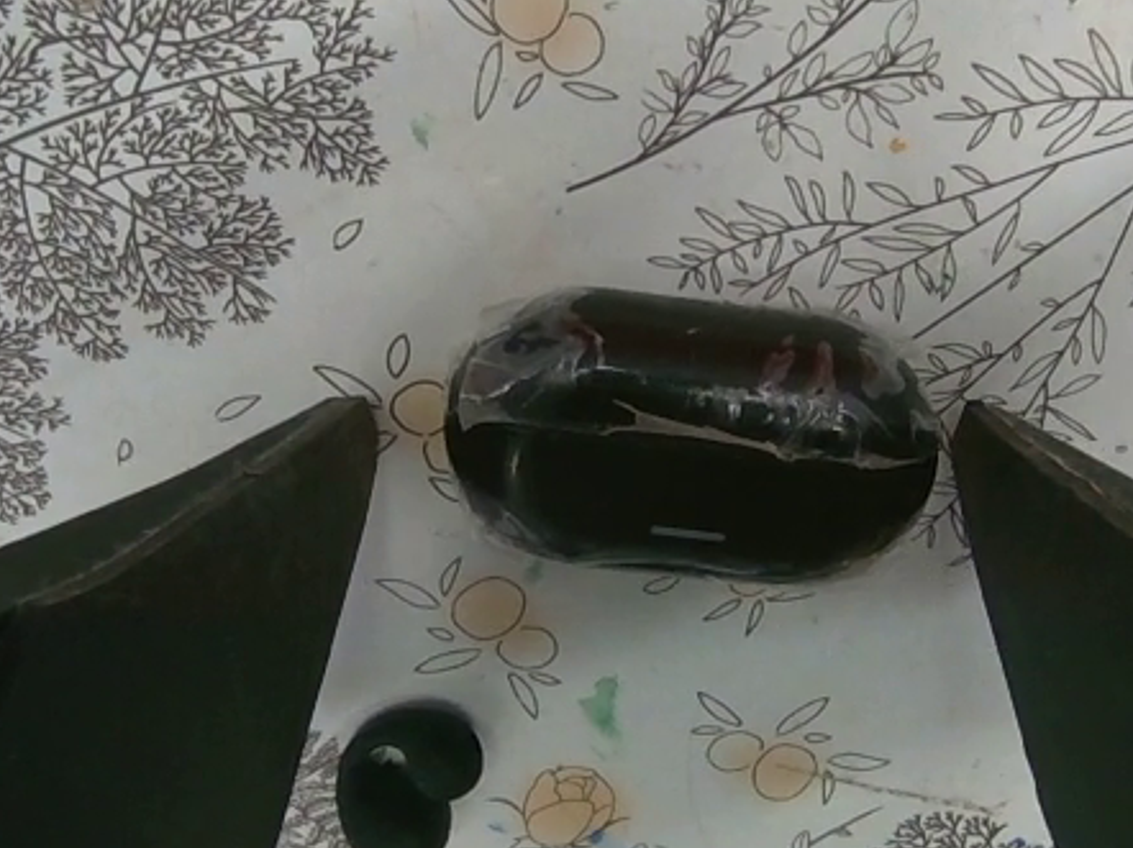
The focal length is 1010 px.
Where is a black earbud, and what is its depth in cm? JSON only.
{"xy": [413, 759], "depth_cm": 16.4}
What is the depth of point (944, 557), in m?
0.163
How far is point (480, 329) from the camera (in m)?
0.147
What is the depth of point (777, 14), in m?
0.133
